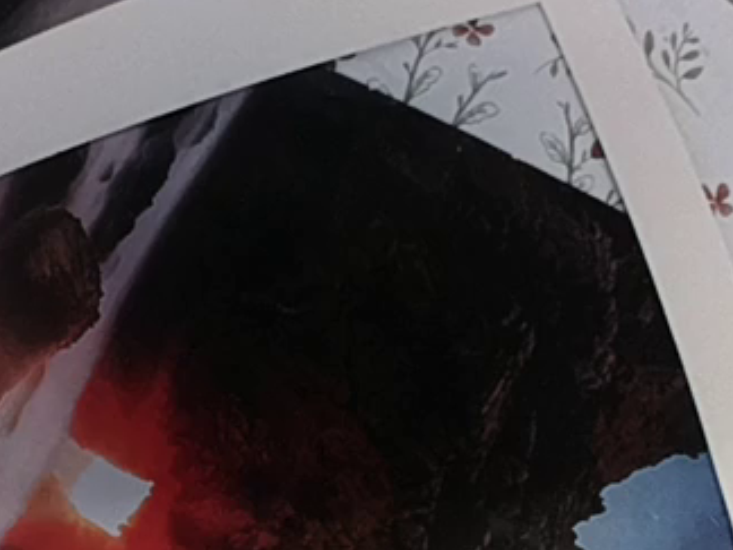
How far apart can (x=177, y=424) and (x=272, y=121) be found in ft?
0.317

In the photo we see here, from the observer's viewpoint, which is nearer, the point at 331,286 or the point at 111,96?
the point at 331,286

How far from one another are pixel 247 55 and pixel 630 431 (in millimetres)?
164

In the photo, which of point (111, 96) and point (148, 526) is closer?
point (148, 526)

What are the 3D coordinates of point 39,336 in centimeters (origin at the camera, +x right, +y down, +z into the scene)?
(-10.3, 2.0, 22.9)

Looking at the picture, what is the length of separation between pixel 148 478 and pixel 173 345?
4.1 centimetres

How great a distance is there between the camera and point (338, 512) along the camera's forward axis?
8.21 inches

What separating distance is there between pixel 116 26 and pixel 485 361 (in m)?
0.167

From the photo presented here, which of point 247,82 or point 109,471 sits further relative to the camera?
point 247,82

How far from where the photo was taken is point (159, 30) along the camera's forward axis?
9.71 inches

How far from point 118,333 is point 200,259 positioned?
0.112ft

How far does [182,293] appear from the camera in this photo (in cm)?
22.6

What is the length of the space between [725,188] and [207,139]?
161 millimetres

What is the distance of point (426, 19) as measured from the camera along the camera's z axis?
0.236m

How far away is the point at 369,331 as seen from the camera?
218 mm

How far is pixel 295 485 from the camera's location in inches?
8.32

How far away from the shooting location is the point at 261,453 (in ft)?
0.703

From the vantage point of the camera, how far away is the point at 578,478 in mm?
203

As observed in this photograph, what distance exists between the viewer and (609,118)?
223mm

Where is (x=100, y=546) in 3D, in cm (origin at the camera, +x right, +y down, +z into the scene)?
(-8.0, 8.2, 21.4)

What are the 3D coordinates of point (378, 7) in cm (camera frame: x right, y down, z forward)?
(0.4, -8.6, 23.9)
